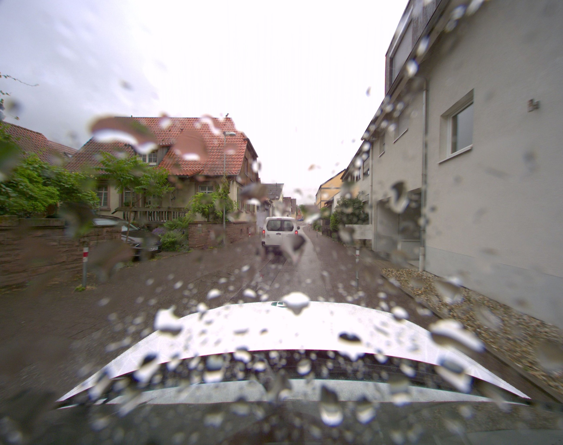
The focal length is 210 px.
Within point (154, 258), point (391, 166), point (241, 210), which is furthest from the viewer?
point (241, 210)

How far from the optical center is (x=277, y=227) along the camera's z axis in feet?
31.8

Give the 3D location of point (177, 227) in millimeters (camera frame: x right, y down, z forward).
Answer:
(-5694, 344, 11071)

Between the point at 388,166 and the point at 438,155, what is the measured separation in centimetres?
398

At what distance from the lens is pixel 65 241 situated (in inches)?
200

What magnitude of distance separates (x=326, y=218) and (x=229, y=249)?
24.8 m

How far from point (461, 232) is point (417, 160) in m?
3.12

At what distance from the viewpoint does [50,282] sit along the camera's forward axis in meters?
4.79

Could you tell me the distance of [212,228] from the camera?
11090mm

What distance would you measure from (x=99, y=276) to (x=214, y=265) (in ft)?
9.96

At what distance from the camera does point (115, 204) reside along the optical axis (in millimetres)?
13468

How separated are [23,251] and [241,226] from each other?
1132cm

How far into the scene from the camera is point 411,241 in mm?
8188

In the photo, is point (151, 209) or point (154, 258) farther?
point (151, 209)

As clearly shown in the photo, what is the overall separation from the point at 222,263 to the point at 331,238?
12378mm

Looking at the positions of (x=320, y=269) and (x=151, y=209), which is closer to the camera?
(x=320, y=269)

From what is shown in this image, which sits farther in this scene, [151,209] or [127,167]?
[151,209]

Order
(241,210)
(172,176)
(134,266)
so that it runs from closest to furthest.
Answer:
(134,266)
(172,176)
(241,210)

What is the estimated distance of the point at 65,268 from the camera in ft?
16.9

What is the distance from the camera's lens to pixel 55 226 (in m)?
4.94

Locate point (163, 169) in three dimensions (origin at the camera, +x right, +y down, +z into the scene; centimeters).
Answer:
(-359, -150, 620)

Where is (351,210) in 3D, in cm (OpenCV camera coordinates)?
(399, -61, 1268)

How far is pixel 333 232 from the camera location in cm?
1643
